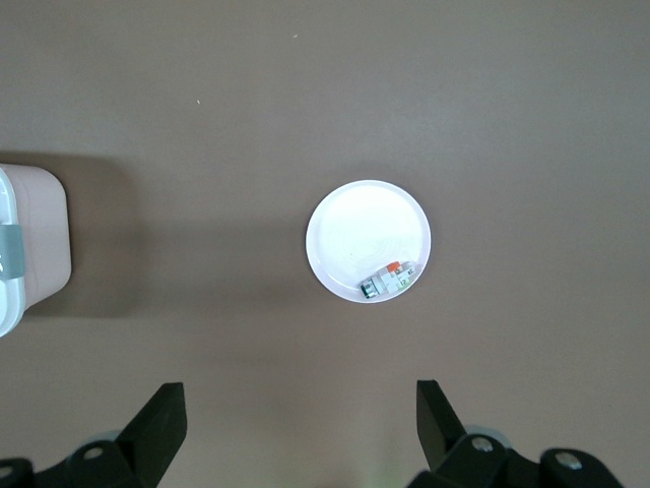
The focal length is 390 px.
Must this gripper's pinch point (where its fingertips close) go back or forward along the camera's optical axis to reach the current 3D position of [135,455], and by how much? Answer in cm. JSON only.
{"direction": "back", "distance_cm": 5.1}

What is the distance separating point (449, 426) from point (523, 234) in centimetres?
54.5

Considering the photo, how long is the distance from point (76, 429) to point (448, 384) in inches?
25.16

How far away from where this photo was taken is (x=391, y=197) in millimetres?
582

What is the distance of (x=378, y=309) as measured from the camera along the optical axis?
24.33 inches

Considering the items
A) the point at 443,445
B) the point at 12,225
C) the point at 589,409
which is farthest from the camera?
the point at 589,409

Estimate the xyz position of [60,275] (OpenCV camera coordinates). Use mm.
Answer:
(-401, 44, 585)

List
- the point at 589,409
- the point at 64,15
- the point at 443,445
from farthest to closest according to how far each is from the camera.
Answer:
the point at 589,409, the point at 64,15, the point at 443,445

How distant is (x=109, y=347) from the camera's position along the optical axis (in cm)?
64.4

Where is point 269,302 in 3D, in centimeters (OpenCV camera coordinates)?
(-9.1, 9.0, 62.2)

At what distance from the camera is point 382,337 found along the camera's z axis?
24.63 inches

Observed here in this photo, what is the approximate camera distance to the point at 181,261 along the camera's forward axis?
614 mm

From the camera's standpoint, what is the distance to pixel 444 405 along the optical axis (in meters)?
0.128

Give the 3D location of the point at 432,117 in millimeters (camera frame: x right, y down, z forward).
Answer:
(151, -184, 563)

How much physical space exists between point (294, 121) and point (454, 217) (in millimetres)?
276

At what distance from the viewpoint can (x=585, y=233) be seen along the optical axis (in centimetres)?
58.5

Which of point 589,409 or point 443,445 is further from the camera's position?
point 589,409

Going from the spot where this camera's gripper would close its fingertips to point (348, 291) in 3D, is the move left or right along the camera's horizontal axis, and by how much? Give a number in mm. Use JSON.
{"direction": "right", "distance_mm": 44}

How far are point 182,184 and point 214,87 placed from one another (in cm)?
14.9

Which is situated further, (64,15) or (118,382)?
(118,382)

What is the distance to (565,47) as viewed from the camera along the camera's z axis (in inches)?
21.26

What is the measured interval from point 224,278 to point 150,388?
0.775 feet

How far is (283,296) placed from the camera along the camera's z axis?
24.37 inches

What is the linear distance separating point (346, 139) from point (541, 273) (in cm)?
36.0

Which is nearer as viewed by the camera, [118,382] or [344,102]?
[344,102]

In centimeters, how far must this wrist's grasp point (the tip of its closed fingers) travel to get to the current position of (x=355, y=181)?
45.1

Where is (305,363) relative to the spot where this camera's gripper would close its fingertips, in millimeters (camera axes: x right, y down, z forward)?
(-25, 132, 474)
